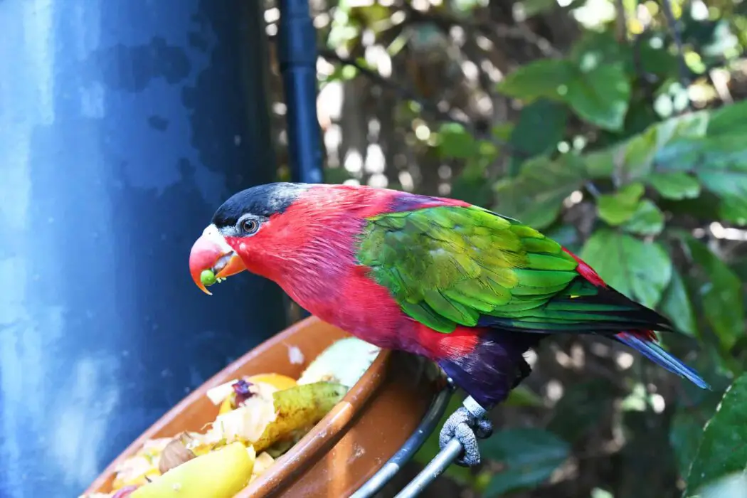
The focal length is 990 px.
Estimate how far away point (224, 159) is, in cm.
57.1
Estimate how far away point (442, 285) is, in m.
0.50
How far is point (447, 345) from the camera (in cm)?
50.1
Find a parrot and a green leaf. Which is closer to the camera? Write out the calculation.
Parrot: pixel (424, 283), depth ≈ 49.7 cm
Green leaf: pixel (629, 265), depth ≈ 59.6 cm
Compare the depths: 49.7 < 59.6
Closer to the camera: parrot
